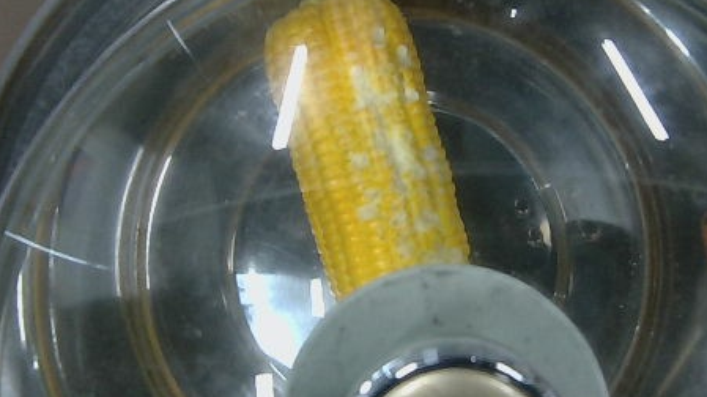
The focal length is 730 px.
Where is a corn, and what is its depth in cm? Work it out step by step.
Pixel: (355, 122)
Edges: (292, 156), (431, 117)
Apparent size = sqrt((431 - 292)^2 + (156 - 117)^2) = 144 px
True size: about 4.5 cm
Distance = focal length * true size / apparent size = 730 * 4.5 / 144 = 22.8 cm
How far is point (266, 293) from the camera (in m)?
0.24
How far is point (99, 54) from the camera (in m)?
0.20
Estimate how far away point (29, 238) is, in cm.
19.7
